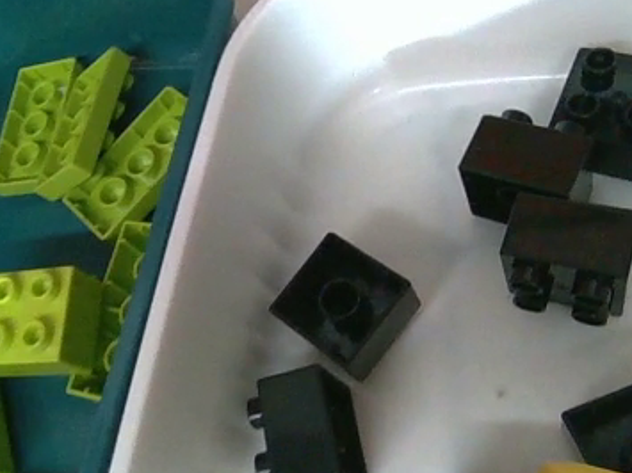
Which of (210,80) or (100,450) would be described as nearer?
(100,450)

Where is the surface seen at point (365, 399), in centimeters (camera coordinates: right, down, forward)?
(1.5, 5.0, 21.9)

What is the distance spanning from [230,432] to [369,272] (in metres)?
0.062

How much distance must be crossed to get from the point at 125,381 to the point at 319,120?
12.0cm

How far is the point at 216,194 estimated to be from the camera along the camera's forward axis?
7.90 inches

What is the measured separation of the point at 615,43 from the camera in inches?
8.77

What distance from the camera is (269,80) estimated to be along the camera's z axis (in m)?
0.223

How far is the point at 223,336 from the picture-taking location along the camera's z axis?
0.662 ft

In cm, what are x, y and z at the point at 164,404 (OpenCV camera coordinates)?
(-3.9, 4.3, 17.5)

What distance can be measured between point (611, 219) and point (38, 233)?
218 mm

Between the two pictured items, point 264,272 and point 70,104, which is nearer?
point 264,272

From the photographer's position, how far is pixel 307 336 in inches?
8.23

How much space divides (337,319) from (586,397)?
0.236 ft

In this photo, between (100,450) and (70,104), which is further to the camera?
(70,104)

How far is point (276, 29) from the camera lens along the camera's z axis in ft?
0.712

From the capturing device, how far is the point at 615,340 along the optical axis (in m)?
0.206

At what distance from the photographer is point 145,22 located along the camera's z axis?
0.292m

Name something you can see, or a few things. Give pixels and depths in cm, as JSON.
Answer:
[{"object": "white tub", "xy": [424, 9], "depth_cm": 22.6}]
